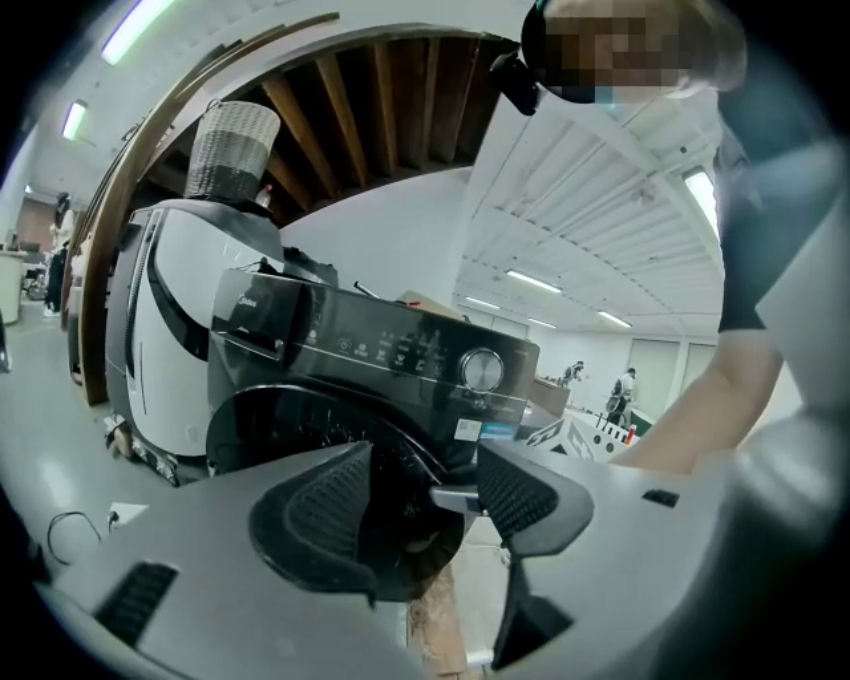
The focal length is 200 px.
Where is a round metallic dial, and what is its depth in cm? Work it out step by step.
Position in the image: (481, 371)
Endpoints: (482, 347), (482, 392)
Size in pixels = 392 - 347 = 45 px
True size ~ 6.4 cm
Distance from the camera = focal length * true size / size in pixels = 200 * 6.4 / 45 = 28.4 cm
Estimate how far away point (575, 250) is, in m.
2.52
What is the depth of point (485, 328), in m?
0.29
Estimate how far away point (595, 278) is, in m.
3.00
